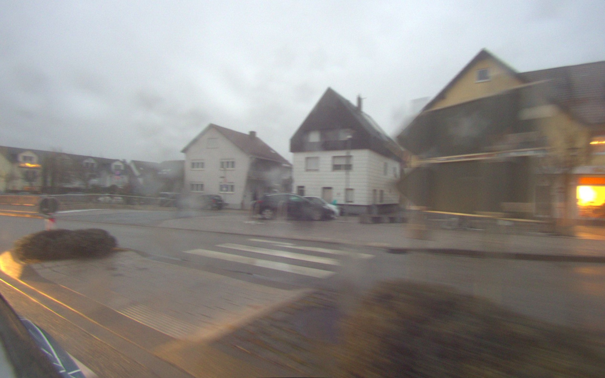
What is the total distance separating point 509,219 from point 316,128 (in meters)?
31.4

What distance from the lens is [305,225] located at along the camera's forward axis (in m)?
13.3

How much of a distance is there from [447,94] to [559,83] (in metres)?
0.82

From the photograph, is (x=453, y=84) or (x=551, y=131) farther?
(x=453, y=84)

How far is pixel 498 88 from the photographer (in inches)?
93.1

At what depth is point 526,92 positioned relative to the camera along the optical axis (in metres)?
2.20

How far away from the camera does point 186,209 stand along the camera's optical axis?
1388 inches

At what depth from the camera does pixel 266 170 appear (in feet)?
138

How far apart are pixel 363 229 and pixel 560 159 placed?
33.5ft

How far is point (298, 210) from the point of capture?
54.3 ft

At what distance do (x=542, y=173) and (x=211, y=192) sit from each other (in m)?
38.7

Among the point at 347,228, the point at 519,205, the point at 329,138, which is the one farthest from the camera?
the point at 329,138

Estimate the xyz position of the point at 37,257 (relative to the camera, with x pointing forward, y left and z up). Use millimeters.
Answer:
(6851, 5673, -1466)

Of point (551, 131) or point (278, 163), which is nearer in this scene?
point (551, 131)

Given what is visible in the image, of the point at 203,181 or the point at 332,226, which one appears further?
the point at 203,181

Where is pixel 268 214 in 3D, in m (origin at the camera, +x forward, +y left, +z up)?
(16.46, 1.53, -1.38)

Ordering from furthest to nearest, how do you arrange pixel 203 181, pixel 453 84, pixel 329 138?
pixel 203 181
pixel 329 138
pixel 453 84

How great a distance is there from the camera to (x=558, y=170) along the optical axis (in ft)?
6.51

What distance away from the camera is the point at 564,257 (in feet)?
23.8

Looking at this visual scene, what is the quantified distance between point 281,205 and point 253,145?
26.8 m

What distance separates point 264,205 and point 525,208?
48.1ft

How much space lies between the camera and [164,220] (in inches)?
585

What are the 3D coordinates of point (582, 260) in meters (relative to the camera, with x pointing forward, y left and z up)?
(7.09, -6.41, -1.58)
